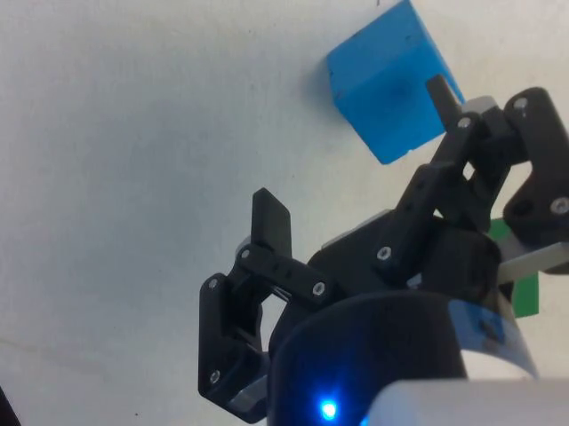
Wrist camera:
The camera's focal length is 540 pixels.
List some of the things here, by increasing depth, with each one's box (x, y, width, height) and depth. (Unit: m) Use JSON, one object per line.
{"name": "blue cube", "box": [327, 0, 137, 164], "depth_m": 0.246}
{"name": "green block", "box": [489, 219, 50, 99], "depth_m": 0.348}

